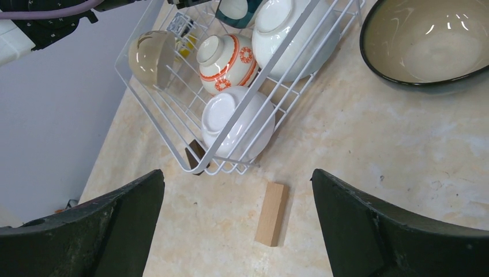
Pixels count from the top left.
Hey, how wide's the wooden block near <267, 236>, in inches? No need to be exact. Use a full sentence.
For the wooden block near <267, 236>, the width is 1 inch.
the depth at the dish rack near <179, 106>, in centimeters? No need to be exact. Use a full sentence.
The distance between the lens and the dish rack near <179, 106> is 51 centimeters.
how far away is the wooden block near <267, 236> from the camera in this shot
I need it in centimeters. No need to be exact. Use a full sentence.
The distance between the lens and the wooden block near <267, 236> is 30 centimeters.
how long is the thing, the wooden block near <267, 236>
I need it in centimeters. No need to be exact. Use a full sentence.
Measured along its longest side, the wooden block near <267, 236> is about 7 centimeters.
